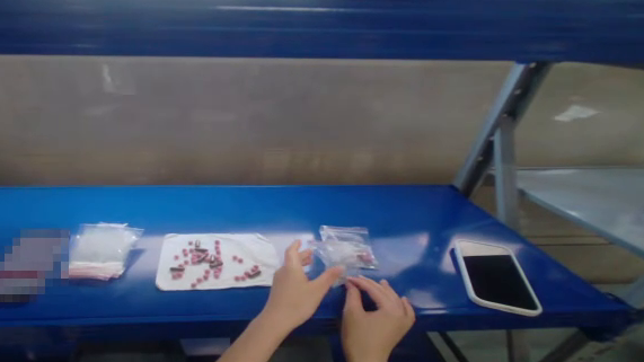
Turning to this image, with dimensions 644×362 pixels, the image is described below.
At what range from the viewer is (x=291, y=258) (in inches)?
17.12

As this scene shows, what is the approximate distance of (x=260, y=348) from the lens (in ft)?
1.092

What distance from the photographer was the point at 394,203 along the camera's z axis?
86.5 cm

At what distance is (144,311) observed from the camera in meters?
0.417

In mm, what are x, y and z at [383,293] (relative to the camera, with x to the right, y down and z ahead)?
(65, 176, 456)

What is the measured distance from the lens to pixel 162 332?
1.717 feet

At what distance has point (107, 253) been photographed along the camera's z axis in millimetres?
454

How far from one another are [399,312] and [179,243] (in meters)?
0.318

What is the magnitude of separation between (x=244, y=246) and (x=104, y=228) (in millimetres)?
217

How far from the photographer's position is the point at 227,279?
1.547ft

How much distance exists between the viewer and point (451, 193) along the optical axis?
90.7cm

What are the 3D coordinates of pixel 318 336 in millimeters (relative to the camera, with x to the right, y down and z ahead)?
(-13, 331, 592)

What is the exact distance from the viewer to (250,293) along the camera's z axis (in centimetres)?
46.8

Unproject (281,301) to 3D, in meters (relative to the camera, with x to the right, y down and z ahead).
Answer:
(-0.045, 0.166, 0.376)
